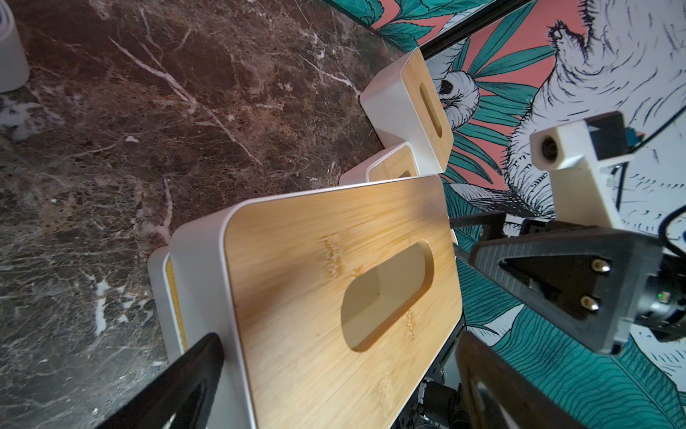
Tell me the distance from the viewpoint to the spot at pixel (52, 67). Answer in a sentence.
From the viewpoint of this photo, the spot at pixel (52, 67) is 0.187 meters away.
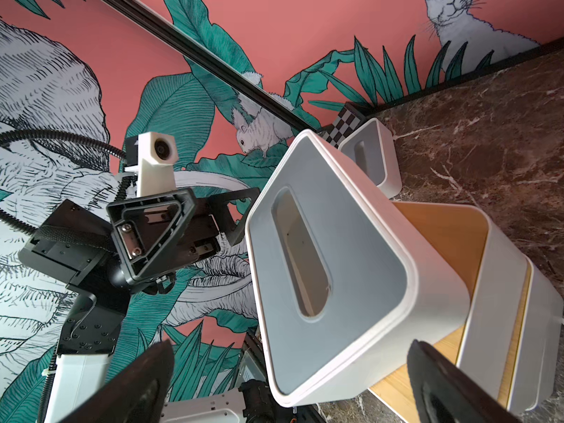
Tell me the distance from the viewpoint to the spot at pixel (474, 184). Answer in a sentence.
From the viewpoint of this photo, the spot at pixel (474, 184) is 0.399 meters away.
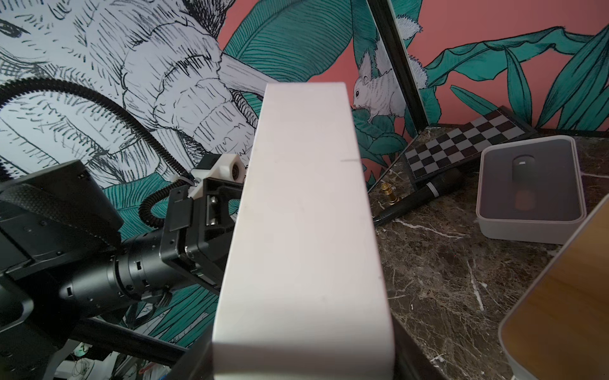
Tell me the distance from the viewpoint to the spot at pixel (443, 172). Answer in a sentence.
From the viewpoint of this photo, the spot at pixel (443, 172) is 0.508 meters away.
